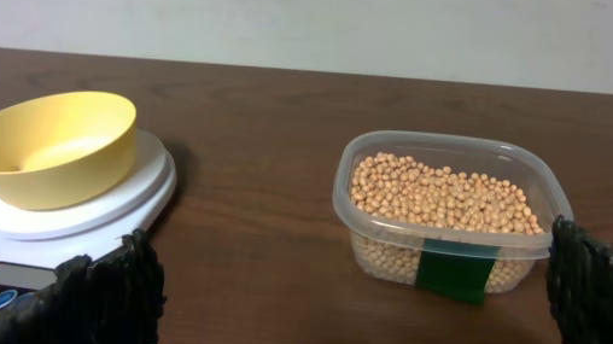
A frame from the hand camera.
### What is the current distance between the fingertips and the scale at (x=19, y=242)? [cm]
about 30.5 centimeters

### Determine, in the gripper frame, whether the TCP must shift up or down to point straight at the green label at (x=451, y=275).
down

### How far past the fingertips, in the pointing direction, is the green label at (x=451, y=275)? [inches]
about 5.0 inches

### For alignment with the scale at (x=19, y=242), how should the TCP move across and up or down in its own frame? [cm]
left: 23.7 centimeters, down: 12.0 centimeters

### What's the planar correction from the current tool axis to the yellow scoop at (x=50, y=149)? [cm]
left: 25.7 centimeters, down: 8.4 centimeters

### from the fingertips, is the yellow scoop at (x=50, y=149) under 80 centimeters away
yes

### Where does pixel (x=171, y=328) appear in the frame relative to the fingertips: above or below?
below

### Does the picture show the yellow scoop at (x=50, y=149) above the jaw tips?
yes

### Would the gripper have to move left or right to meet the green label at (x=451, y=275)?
right

